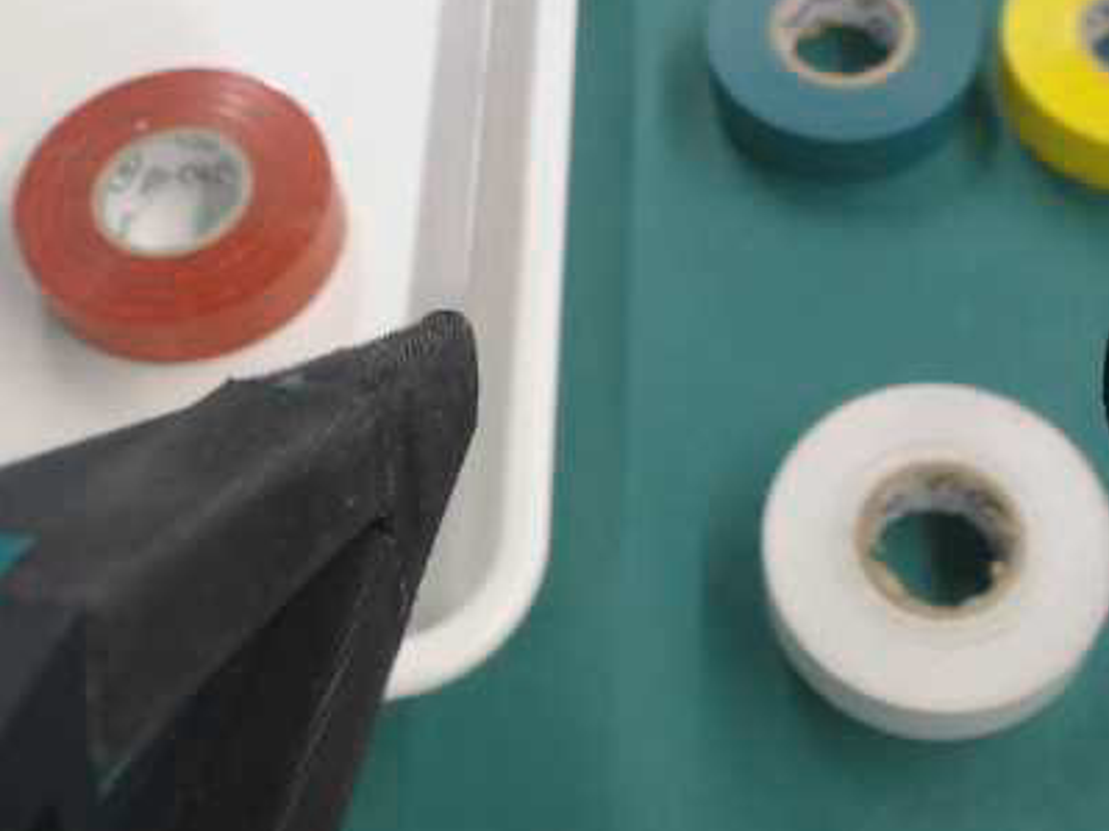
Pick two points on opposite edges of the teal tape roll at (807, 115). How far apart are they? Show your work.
True size ≈ 6.9 cm
Edges: (710, 55), (976, 55)
Size in pixels = 976 - 710 = 266 px
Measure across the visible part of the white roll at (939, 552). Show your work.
True size ≈ 8.0 cm
Edges: (939, 384), (939, 737)
Size in pixels = 737 - 384 = 353 px
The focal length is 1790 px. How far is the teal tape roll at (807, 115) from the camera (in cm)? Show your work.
Distance = focal length × true size / size in pixels = 1790 × 6.9 / 266 = 46.4 cm
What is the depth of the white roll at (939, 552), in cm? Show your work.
Distance = focal length × true size / size in pixels = 1790 × 8.0 / 353 = 40.6 cm
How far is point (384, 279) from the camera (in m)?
0.45
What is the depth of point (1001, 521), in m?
0.40
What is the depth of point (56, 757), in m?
0.09
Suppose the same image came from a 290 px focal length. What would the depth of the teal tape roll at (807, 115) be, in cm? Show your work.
Distance = focal length × true size / size in pixels = 290 × 6.9 / 266 = 7.5 cm
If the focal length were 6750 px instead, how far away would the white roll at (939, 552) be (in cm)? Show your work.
Distance = focal length × true size / size in pixels = 6750 × 8.0 / 353 = 153.0 cm
